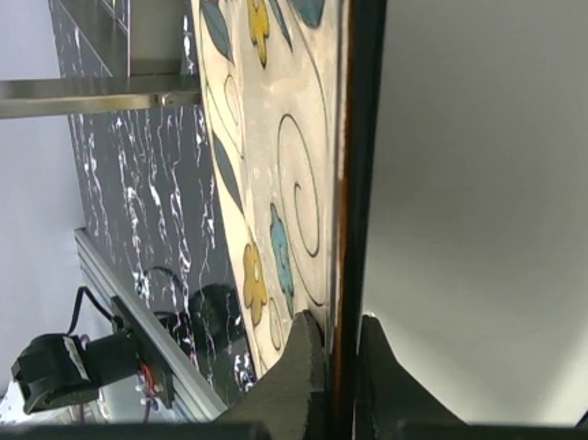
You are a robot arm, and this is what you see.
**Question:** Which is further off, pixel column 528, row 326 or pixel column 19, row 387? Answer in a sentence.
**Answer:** I think pixel column 19, row 387.

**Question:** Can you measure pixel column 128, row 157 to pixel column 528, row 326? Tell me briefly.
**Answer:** Approximately 492 mm.

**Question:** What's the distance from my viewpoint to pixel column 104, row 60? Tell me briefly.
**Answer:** Estimated at 339 mm.

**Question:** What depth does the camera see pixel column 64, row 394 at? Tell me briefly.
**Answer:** Around 655 mm.

